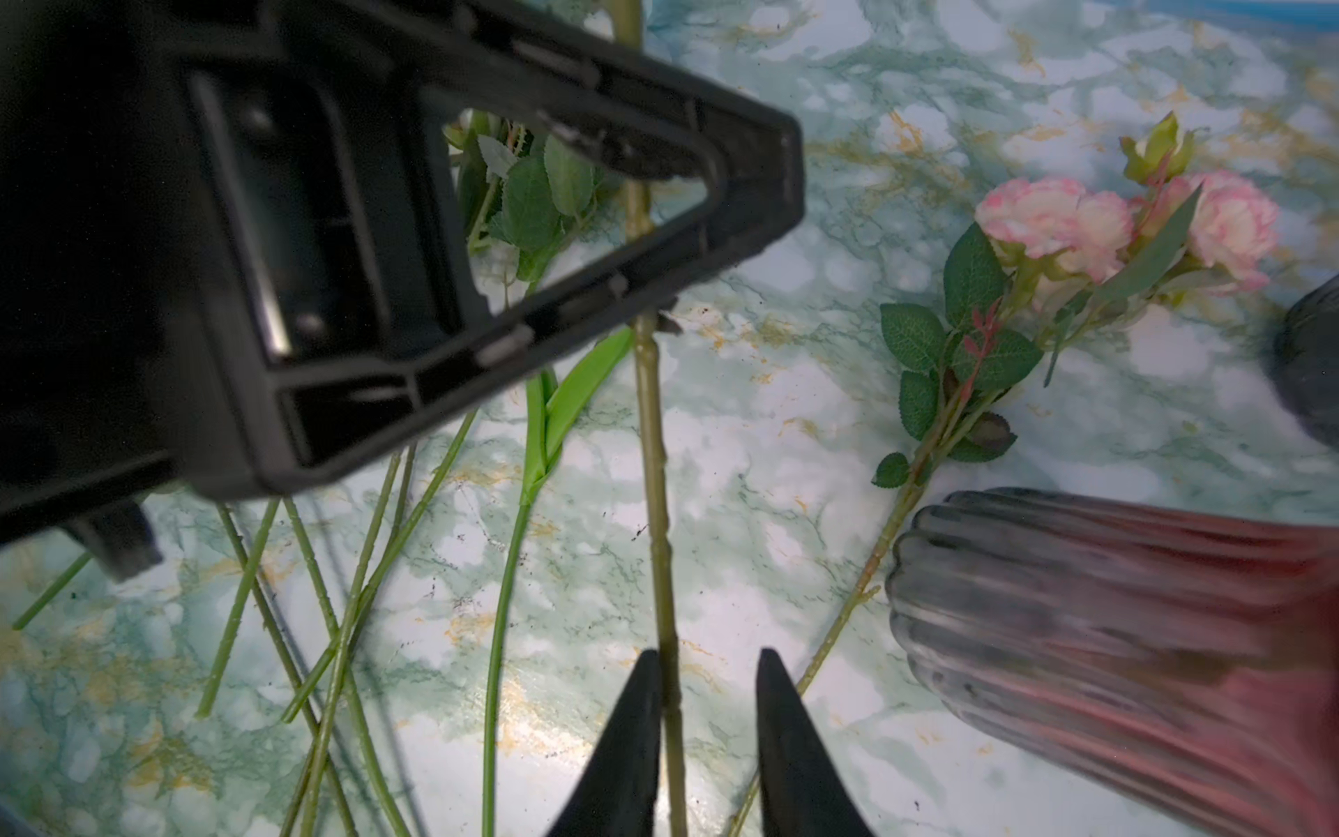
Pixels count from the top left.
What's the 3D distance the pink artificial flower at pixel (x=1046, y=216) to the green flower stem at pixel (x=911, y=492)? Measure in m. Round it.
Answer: 0.15 metres.
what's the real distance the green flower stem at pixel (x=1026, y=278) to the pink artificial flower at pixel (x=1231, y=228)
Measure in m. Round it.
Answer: 0.09 metres.
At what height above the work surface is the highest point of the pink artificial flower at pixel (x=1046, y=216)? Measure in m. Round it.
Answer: 0.06 metres.
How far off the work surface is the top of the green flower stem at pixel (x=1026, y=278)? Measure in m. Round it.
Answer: 0.05 metres.
